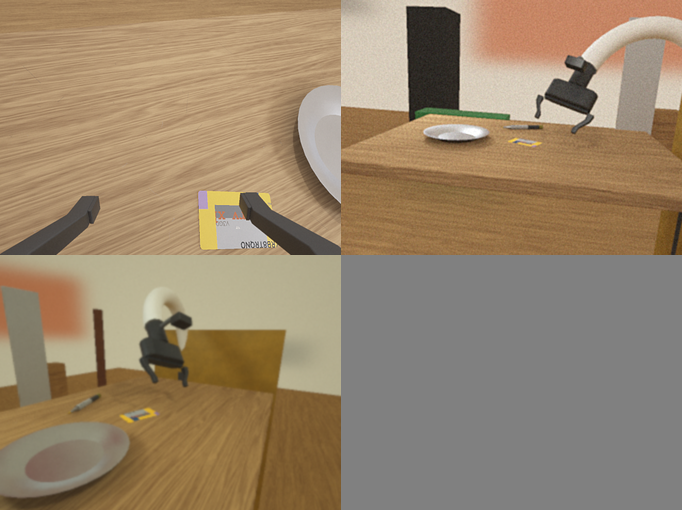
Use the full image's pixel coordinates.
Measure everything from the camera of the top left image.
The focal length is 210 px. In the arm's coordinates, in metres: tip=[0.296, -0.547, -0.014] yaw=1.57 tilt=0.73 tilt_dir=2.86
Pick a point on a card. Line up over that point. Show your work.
Card: at (228, 222)
Spot straight below the gripper: (153, 204)
Offset right in the image: about 0.077 m
Offset up in the image: about -0.019 m
Image right, in the arm's axes = (cos(yaw), sin(yaw)) = (cos(1.57), sin(1.57)) = (0.001, 1.000)
Image up, in the arm's axes = (-sin(yaw), cos(yaw)) = (-1.000, 0.001)
Move = offset right * image right + offset up * image up = 0.077 * (0.001, 1.000) + (-0.019) * (-1.000, 0.001) = (0.019, 0.077) m
Goal = tip + move = (0.296, -0.547) + (0.019, 0.077) = (0.315, -0.470) m
Length of the move = sqrt(0.019^2 + 0.077^2) = 0.079 m
Lined up before moving (within 0.02 m)? 0.079 >= 0.02, so no
